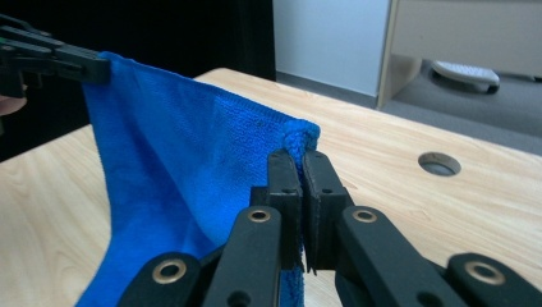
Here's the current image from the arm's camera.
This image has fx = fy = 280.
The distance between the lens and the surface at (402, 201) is 0.320 m.
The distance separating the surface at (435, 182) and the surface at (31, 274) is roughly 0.464 m.
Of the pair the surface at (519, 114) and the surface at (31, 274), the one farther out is the surface at (519, 114).
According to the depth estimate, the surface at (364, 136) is 0.427 m from the camera.
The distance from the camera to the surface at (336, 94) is 1.749 m.
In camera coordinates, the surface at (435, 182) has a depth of 0.337 m.
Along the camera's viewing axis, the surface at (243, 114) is 0.157 m out.
